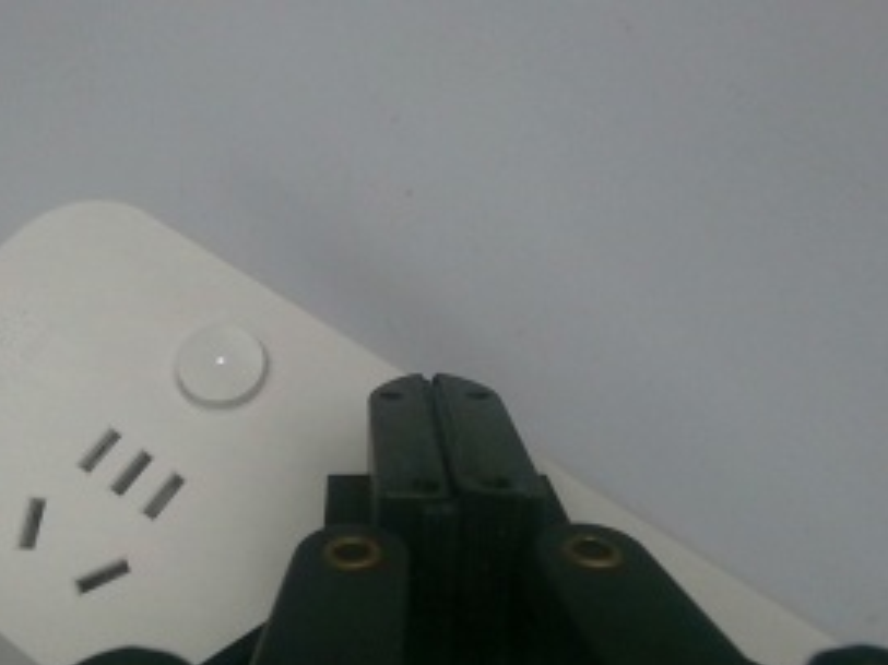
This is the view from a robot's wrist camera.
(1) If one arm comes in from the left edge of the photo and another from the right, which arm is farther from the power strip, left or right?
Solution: right
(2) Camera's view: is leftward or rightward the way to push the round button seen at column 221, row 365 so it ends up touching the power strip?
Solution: leftward
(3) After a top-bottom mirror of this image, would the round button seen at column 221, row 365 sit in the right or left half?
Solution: left
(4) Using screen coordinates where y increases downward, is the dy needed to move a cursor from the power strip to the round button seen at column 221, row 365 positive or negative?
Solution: negative
